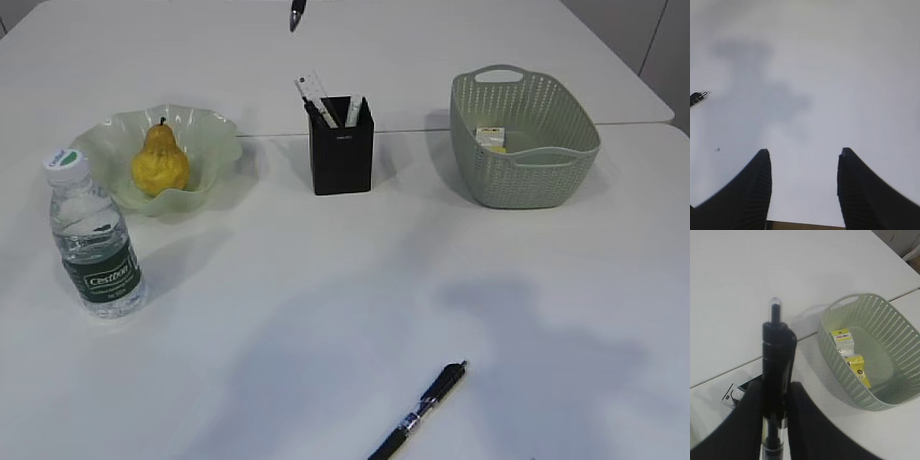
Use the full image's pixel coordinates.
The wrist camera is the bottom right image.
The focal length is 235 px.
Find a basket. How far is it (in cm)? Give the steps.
Pixel: (895, 326)
Opposite edges: (834, 375), (912, 326)
Span in the image = √((912 − 834)² + (375 − 326)²) = 92 px
True span ≈ 17.1 cm
Depth = focal length × true span / span in the image = 235 × 17.1 / 92 = 43.7 cm
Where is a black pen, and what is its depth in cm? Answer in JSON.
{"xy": [775, 350], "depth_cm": 10.3}
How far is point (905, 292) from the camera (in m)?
0.61
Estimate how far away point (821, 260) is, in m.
0.66
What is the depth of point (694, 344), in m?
0.51
